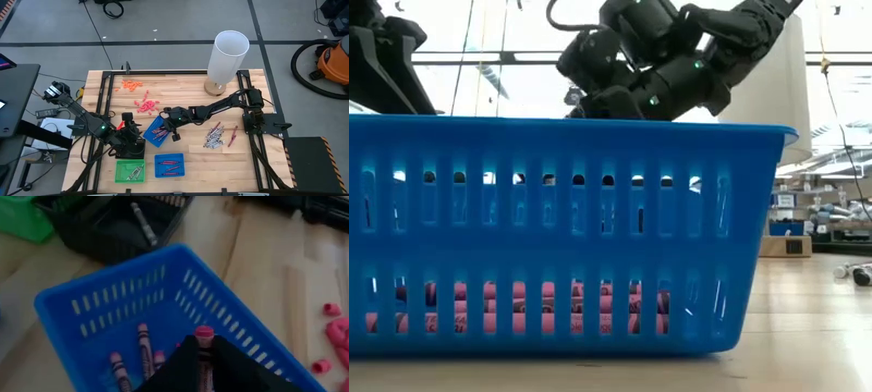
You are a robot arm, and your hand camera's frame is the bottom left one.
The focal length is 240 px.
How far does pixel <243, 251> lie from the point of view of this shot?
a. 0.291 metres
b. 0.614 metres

a

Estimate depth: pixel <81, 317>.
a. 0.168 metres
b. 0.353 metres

a

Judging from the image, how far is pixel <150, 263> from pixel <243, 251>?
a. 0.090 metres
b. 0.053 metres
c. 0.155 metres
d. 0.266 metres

c

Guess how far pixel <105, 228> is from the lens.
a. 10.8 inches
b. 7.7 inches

a

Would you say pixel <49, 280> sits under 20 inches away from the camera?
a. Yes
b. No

a

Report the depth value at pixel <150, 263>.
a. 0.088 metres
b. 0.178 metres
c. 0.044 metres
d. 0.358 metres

b

